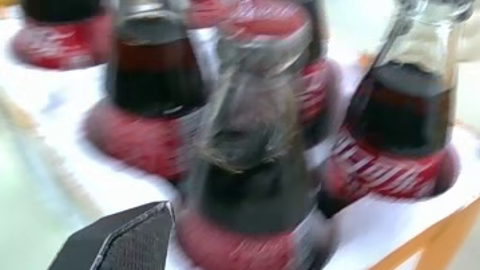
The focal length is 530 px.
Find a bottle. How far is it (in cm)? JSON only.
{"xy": [393, 137], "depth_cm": 20.9}
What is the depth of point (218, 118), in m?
0.169
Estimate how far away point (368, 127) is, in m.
0.213
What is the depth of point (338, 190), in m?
0.227
